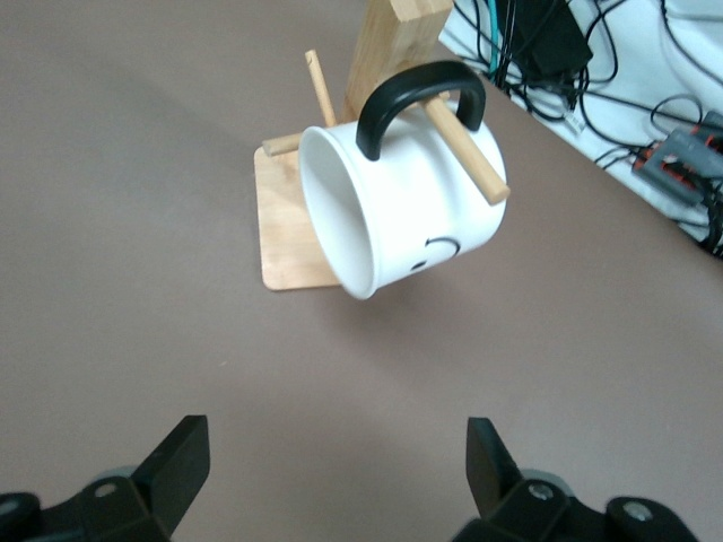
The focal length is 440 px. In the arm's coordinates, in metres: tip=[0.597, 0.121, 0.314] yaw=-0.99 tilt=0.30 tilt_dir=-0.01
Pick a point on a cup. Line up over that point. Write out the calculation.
Cup: at (395, 206)
Spot straight below the gripper: (307, 379)
Offset right in the picture: about 0.031 m
Offset up in the picture: about 0.100 m
Picture right, in the arm's axes = (cos(yaw), sin(yaw)) = (cos(-0.99), sin(-0.99)) = (0.549, -0.836)
Picture up, in the arm's axes = (-sin(yaw), cos(yaw)) = (0.836, 0.549)
Move = offset right * picture right + offset up * picture up = 0.031 * (0.549, -0.836) + 0.100 * (0.836, 0.549) = (0.101, 0.029) m
New position = tip + move = (0.597, 0.121) + (0.101, 0.029) = (0.698, 0.150) m
Length of the move = sqrt(0.101^2 + 0.029^2) = 0.105 m
Lined up already (within 0.02 m)? 0.105 >= 0.02, so no
